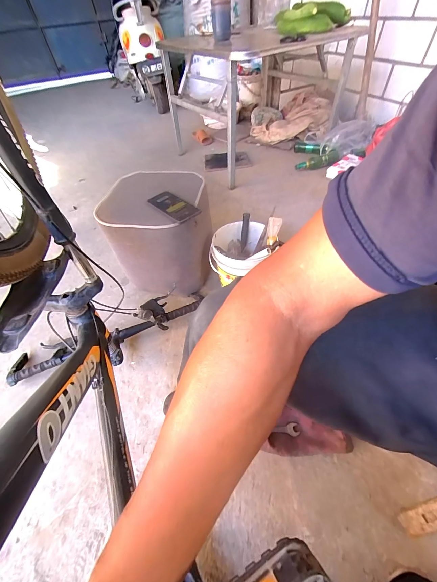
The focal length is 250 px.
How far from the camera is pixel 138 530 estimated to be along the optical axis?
14.7cm

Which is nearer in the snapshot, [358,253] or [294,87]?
[358,253]

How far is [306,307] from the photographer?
0.17 meters

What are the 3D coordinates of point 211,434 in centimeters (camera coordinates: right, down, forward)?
(-0.5, 8.9, 15.5)

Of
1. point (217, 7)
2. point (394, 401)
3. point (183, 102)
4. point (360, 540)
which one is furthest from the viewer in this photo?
point (183, 102)

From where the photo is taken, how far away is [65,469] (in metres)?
0.58

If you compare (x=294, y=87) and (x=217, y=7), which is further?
(x=294, y=87)

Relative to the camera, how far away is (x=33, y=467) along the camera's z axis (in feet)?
0.67

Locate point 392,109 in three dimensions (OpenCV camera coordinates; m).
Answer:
(0.996, -1.040, 1.427)

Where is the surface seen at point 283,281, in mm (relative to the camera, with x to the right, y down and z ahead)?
(43, -6, 165)

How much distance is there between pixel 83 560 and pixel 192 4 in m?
2.79

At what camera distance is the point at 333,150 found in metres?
1.45

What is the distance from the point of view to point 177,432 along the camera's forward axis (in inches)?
6.32

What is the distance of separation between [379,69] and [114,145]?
156.2 cm

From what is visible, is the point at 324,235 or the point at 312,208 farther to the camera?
the point at 312,208

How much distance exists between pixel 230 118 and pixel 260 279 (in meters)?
1.27

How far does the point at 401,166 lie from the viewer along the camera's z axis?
0.13 m

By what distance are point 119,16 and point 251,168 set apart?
126.3 cm

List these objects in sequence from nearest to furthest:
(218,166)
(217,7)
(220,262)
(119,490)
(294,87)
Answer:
1. (119,490)
2. (220,262)
3. (217,7)
4. (218,166)
5. (294,87)

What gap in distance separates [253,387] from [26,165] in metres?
0.45

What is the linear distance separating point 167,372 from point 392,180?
70.0cm

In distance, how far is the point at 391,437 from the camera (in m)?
0.31

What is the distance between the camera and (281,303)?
0.17 metres
